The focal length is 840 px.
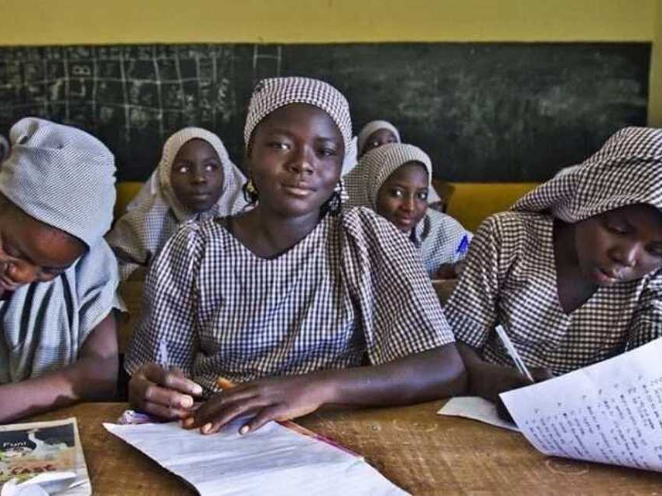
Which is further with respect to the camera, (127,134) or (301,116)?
(127,134)

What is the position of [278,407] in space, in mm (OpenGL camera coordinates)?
(-74, -225, -1179)

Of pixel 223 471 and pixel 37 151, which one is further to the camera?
pixel 37 151

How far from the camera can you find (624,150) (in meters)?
1.48

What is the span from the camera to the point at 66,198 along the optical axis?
4.30ft

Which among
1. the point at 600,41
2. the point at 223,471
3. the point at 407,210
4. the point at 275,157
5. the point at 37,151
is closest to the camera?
the point at 223,471

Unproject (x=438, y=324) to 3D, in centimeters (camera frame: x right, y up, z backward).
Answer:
(19, -13, -145)

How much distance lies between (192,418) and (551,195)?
849 mm

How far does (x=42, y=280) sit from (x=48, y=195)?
163 mm

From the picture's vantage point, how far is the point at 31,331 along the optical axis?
4.67 feet

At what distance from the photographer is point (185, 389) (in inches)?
46.5

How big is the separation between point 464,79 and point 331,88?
229 inches

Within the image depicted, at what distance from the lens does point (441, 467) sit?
104 cm

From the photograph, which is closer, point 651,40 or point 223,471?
point 223,471

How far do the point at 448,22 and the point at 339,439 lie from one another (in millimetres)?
6533

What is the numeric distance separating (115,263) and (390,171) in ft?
6.70

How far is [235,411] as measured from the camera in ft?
3.74

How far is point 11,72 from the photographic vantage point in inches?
284

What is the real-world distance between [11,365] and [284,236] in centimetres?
54

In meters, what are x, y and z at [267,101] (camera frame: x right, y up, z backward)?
(-0.12, 0.28, -1.59)

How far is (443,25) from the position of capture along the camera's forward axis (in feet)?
23.7

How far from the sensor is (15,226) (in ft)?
4.34

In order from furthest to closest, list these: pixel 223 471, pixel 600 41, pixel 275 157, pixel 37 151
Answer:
pixel 600 41
pixel 275 157
pixel 37 151
pixel 223 471
